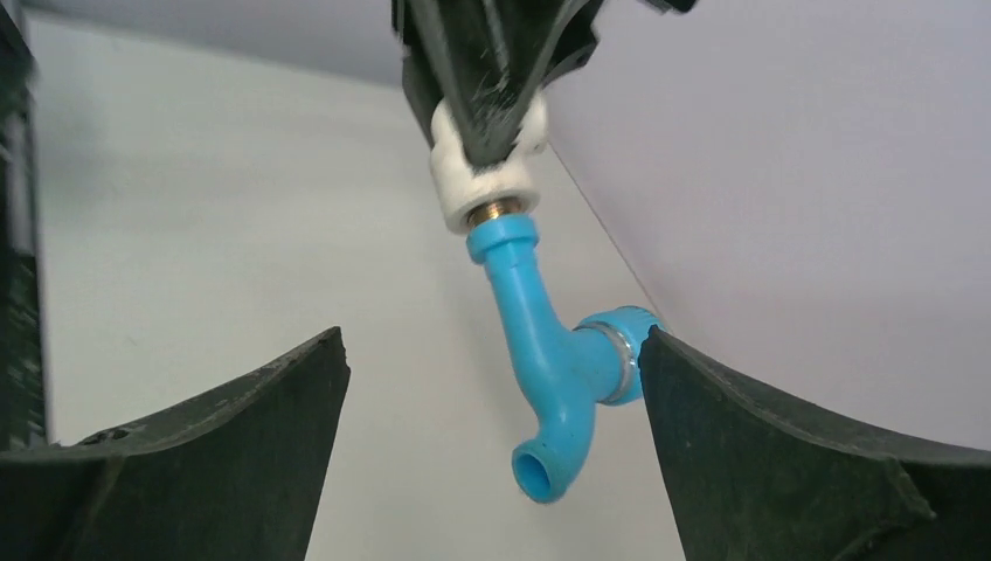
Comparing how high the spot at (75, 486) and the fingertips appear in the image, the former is lower.
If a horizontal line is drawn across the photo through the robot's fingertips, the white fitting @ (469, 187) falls above it.
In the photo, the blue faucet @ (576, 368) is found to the right of the gripper.
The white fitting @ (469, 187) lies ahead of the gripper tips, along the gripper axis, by 5.7 cm.
